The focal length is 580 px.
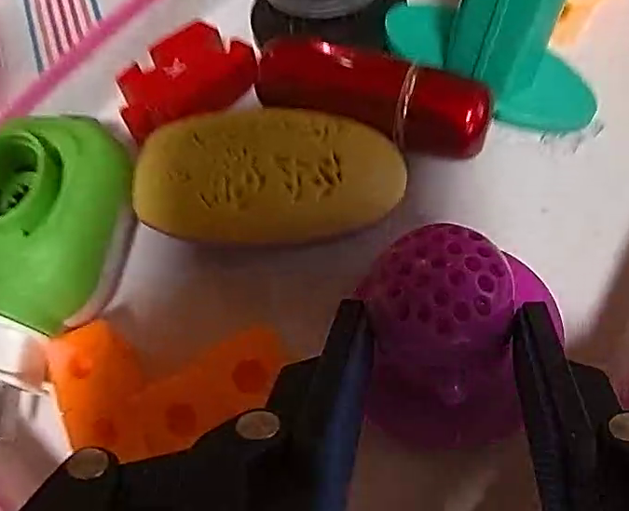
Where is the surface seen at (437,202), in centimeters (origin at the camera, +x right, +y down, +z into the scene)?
(3.6, -1.5, 16.3)

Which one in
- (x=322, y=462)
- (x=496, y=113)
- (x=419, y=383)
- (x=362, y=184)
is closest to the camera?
(x=322, y=462)

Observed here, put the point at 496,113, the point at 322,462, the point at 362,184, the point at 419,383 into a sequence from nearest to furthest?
1. the point at 322,462
2. the point at 419,383
3. the point at 362,184
4. the point at 496,113

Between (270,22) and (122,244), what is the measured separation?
90 millimetres

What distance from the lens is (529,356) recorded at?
95mm

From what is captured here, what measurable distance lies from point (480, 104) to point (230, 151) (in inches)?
2.67

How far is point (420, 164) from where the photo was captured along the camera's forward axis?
16.9 centimetres

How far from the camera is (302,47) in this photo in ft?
0.53

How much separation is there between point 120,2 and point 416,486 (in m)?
0.21

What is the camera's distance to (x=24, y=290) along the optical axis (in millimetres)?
130

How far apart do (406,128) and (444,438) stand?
82 millimetres

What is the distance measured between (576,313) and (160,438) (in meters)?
0.11

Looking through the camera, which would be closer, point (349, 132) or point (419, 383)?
point (419, 383)

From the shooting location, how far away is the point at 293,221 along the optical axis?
14.0cm

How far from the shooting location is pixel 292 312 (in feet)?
0.51

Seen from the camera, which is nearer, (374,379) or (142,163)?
(374,379)

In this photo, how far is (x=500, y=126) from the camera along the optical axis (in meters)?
0.17

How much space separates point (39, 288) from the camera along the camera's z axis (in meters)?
0.13

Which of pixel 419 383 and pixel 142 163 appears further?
pixel 142 163

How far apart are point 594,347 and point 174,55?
156mm

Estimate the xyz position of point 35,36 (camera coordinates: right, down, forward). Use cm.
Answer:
(-12.5, -8.6, 21.4)

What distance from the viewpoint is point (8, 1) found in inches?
8.35

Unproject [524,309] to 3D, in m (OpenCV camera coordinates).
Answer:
(0.040, 0.011, 0.106)
